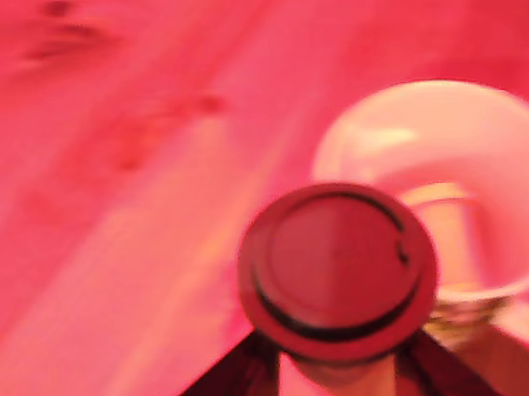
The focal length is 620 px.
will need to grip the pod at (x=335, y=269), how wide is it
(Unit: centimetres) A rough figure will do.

3

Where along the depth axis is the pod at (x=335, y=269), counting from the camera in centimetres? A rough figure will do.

10

